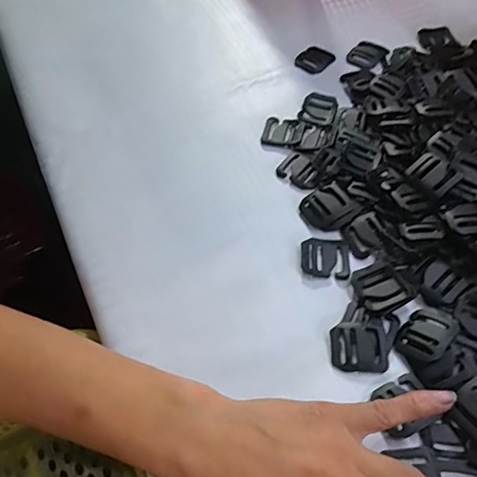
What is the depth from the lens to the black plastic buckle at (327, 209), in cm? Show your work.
Opposite edges: (309, 225), (344, 190)
True size parallel to the image plane ≈ 3.7 cm
Size in the image = √((344 - 309)² + (225 - 190)²) = 49 px
Focal length ≈ 480 px
Depth = focal length · true size / size in the image = 480 · 3.7 / 49 = 36.2 cm
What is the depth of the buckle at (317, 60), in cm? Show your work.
Opposite edges: (294, 63), (335, 58)
True size parallel to the image plane ≈ 4.0 cm
Size in the image = √((335 - 294)² + (63 - 58)²) = 41 px
Depth = focal length · true size / size in the image = 480 · 4.0 / 41 = 46.8 cm
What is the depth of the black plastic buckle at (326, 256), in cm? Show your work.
Opposite edges: (300, 259), (349, 259)
True size parallel to the image plane ≈ 3.4 cm
Size in the image = 349 - 300 = 49 px
Depth = focal length · true size / size in the image = 480 · 3.4 / 49 = 33.3 cm
